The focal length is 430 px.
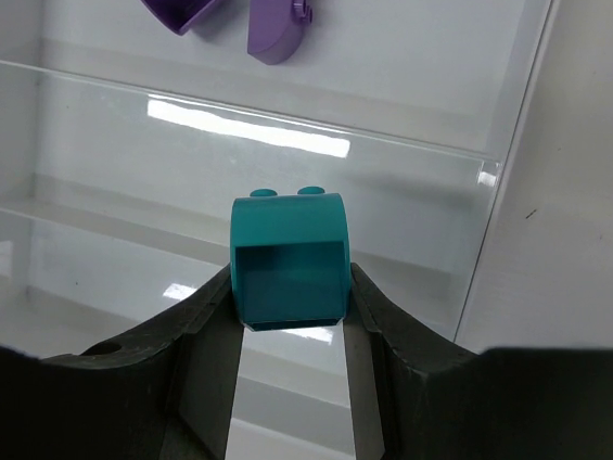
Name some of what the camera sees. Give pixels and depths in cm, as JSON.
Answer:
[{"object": "curved purple lego", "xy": [283, 14], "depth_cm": 18.7}, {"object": "teal lego block", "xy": [288, 264], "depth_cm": 12.3}]

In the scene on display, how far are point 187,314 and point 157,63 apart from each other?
0.187m

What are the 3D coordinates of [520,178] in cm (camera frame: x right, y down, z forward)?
(10.9, -2.6, 21.4)

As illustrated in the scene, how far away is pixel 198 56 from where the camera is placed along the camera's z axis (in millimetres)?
230

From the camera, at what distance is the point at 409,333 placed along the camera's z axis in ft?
0.278

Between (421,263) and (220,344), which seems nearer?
(220,344)

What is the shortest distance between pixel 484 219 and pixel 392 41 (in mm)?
99

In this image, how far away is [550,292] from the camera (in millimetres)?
223

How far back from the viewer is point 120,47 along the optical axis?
237mm

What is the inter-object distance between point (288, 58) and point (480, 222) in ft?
0.421

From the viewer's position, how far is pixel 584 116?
0.665ft

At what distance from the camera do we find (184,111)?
238 millimetres

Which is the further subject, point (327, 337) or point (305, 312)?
point (327, 337)

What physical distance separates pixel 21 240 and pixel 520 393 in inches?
12.22

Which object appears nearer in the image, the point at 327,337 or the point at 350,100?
the point at 350,100

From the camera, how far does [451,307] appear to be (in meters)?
0.223

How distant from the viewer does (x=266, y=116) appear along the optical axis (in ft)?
0.748

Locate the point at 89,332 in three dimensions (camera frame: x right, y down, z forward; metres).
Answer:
(-0.143, 0.067, 0.281)
